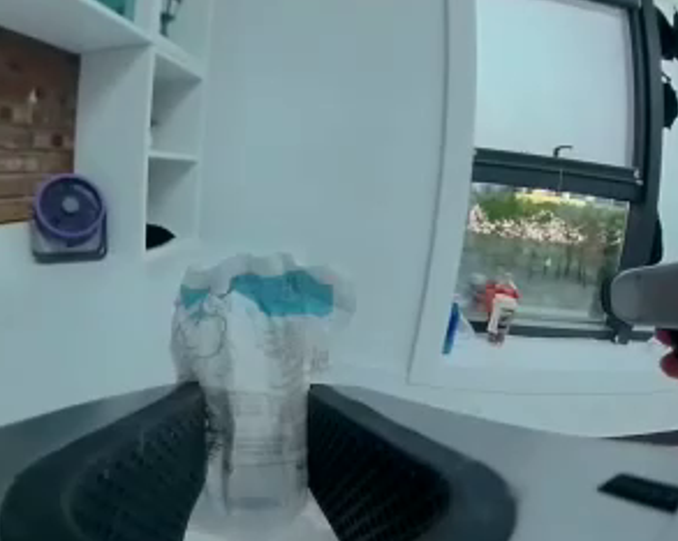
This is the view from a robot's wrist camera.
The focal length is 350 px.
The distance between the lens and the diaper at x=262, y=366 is 10 cm.
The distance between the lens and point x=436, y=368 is 122 cm.
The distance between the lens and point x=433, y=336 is 119 cm.
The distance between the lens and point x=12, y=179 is 55 cm.
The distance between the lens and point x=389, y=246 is 110 cm.
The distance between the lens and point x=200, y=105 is 85 cm.
